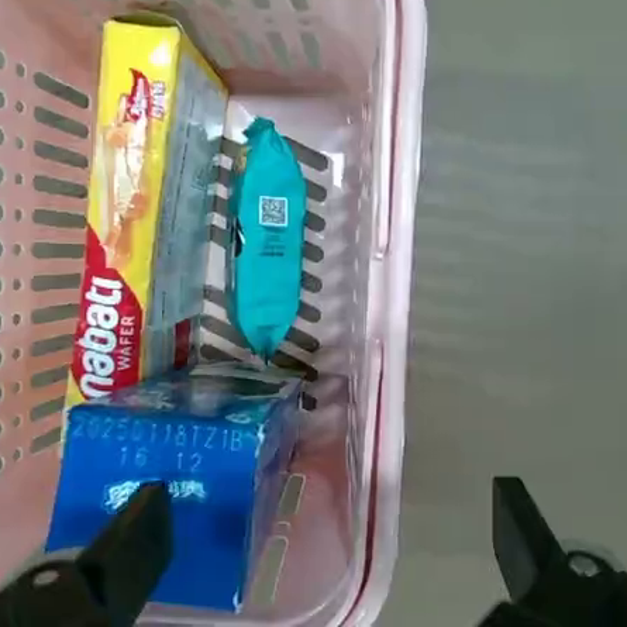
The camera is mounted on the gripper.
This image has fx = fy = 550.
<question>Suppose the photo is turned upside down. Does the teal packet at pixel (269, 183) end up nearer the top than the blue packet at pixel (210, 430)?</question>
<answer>no</answer>
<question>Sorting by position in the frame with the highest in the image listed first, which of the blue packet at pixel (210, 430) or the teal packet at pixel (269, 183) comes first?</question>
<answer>the teal packet</answer>
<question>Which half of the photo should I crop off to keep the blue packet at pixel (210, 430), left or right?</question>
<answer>right</answer>
